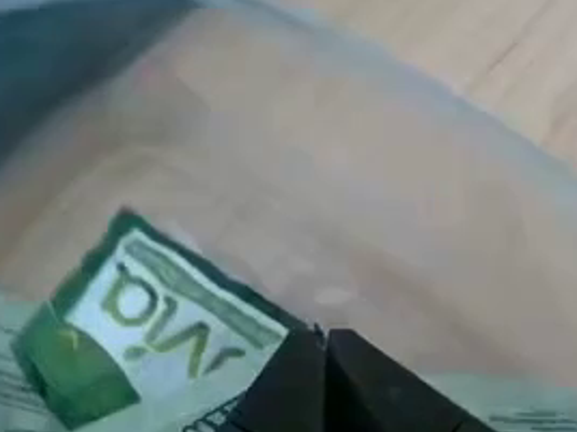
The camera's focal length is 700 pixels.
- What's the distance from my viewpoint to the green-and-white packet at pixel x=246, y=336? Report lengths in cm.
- 12.3 centimetres
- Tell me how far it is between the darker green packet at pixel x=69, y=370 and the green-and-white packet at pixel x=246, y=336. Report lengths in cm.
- 3.2 centimetres
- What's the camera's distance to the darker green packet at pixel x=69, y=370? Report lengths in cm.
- 12.0 centimetres
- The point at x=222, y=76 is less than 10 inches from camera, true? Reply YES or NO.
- YES
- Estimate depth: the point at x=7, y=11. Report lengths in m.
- 0.139 metres
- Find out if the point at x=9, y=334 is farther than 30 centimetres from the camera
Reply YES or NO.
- NO
